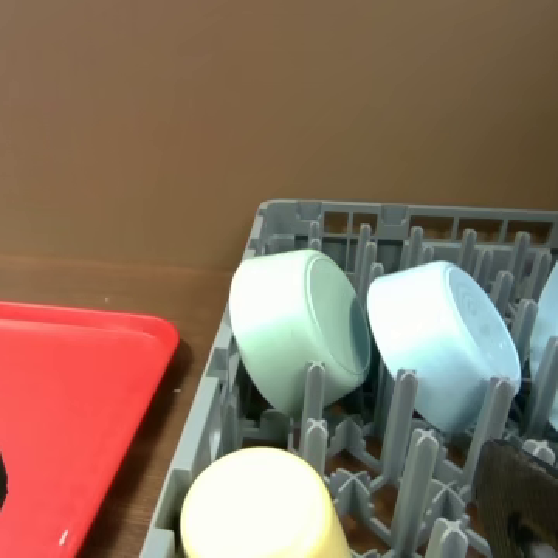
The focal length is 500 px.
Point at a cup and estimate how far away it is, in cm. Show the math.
Pixel: (439, 327)
Edges: (392, 273), (484, 394)
Apparent size = sqrt((484 - 392)^2 + (394 - 273)^2) = 152 px
True size ≈ 9.4 cm
Depth = focal length * true size / apparent size = 500 * 9.4 / 152 = 30.9 cm
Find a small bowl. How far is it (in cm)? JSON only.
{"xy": [295, 309], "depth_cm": 30.5}
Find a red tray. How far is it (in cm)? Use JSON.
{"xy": [27, 374], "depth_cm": 43.8}
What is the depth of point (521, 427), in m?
0.36
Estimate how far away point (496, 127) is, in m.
0.54
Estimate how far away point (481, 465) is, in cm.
9.4
